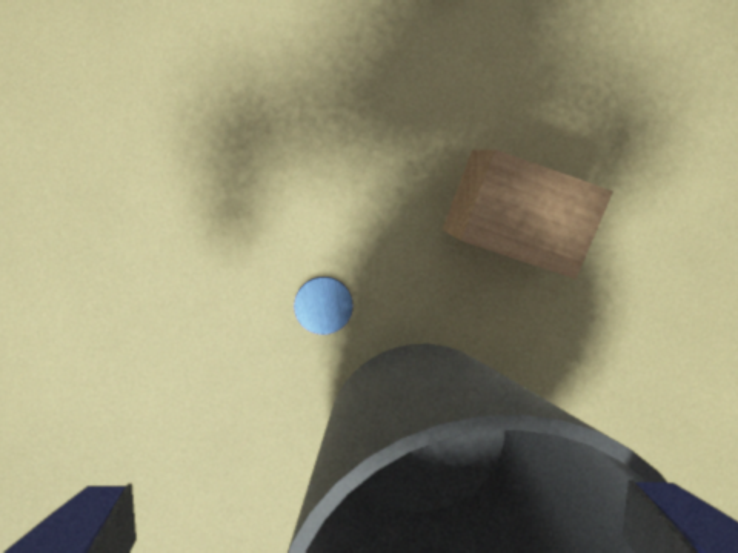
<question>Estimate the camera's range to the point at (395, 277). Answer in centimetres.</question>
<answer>18.8 centimetres</answer>
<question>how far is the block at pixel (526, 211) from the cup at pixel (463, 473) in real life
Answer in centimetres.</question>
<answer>9.1 centimetres</answer>
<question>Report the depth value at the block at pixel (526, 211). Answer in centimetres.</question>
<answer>16.3 centimetres</answer>
